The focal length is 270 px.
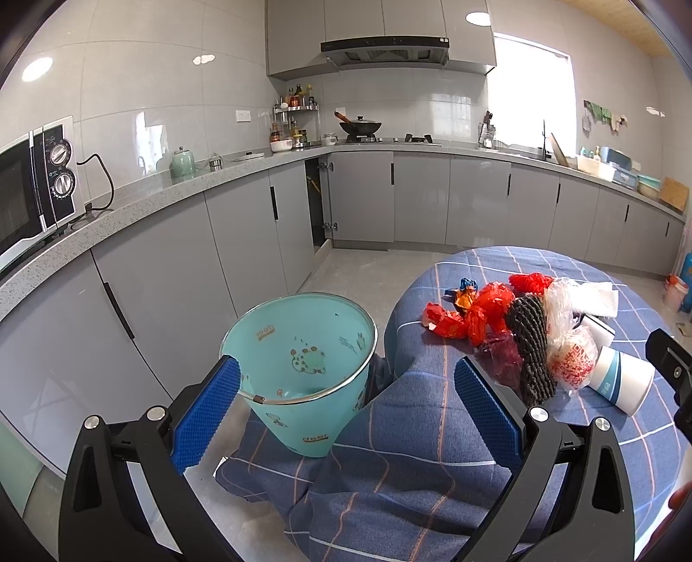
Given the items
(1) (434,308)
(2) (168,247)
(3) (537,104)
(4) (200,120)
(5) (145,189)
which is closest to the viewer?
(1) (434,308)

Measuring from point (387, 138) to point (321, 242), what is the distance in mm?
978

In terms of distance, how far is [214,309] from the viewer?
0.780 metres

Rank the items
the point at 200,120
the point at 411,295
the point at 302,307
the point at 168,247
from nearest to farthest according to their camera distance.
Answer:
the point at 411,295 < the point at 302,307 < the point at 168,247 < the point at 200,120

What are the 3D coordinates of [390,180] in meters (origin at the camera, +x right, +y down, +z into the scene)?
(0.297, -0.703, 1.690)

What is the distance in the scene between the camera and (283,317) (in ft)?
1.498

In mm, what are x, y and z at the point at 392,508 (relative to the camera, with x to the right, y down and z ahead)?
(44, 216, 188)

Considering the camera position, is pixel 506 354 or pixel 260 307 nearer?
pixel 506 354

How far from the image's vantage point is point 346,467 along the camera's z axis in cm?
29.3

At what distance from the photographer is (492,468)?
15.8cm

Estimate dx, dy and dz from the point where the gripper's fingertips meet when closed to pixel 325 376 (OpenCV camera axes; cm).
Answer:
(-4.3, 14.9, 38.1)

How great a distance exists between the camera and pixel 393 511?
0.185m

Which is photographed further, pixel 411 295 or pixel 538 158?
pixel 538 158

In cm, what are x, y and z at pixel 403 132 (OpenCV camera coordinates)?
(47.6, -128.0, 195.1)

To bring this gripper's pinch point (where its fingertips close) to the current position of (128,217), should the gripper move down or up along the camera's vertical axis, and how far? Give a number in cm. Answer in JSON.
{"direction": "up", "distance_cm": 17.8}

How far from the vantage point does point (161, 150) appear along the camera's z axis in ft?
3.136

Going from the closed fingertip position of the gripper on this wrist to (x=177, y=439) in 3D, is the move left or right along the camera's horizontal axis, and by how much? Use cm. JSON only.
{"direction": "left", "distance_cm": 4.9}

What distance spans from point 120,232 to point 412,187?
1669 mm

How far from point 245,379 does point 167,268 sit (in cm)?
40.3

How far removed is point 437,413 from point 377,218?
174.6 cm

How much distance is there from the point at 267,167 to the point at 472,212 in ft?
4.534

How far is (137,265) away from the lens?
18.71 inches

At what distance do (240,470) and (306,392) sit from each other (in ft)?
0.712

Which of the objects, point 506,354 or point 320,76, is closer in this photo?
point 506,354

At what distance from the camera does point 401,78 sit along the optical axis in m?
1.710

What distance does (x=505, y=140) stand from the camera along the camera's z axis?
1.761 metres

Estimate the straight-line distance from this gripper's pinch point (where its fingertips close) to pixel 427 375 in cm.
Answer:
15.7
